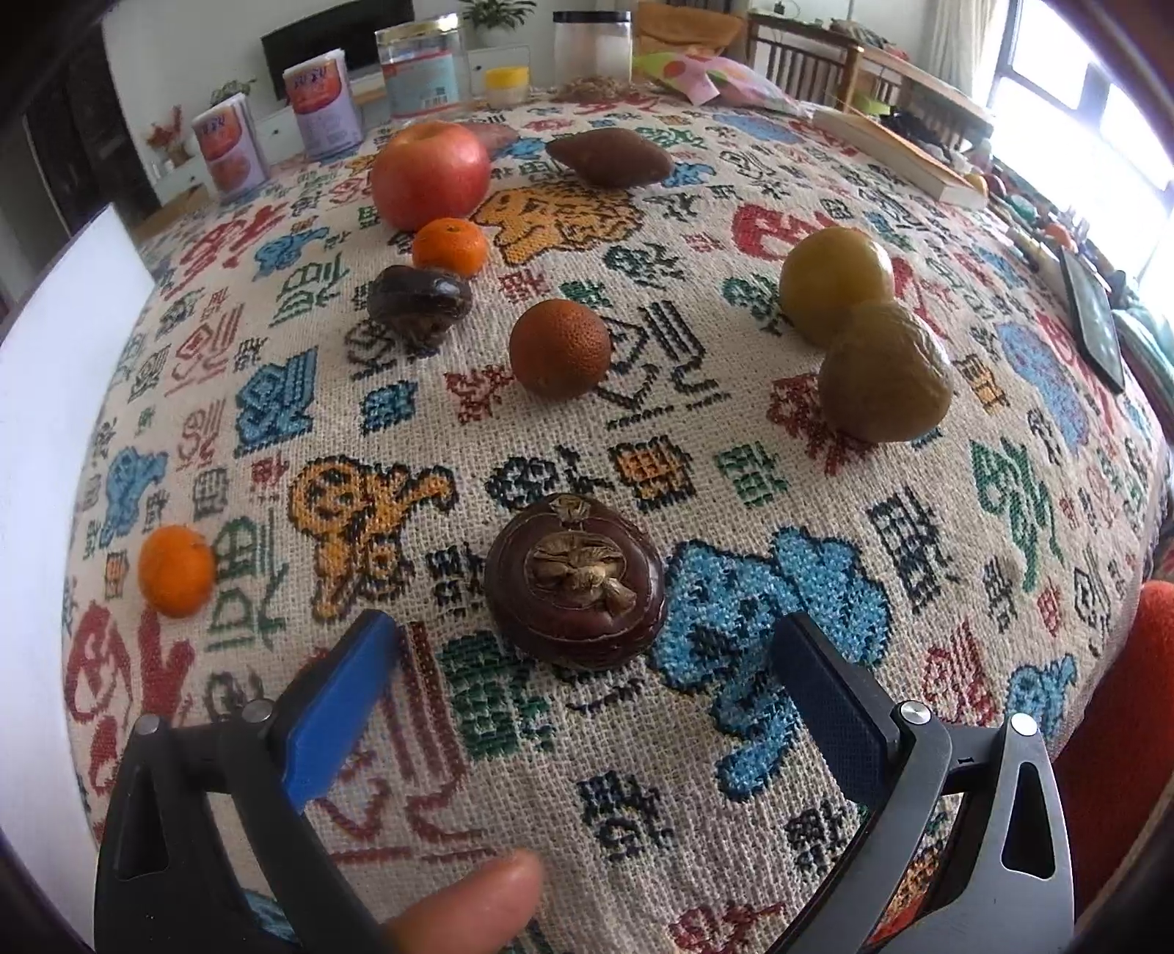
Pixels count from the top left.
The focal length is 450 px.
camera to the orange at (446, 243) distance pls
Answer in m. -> 0.163 meters or so.
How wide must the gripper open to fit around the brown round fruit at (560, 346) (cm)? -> About 3.0 centimeters across.
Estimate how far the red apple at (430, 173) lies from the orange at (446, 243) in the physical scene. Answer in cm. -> Just about 5.4 centimeters.
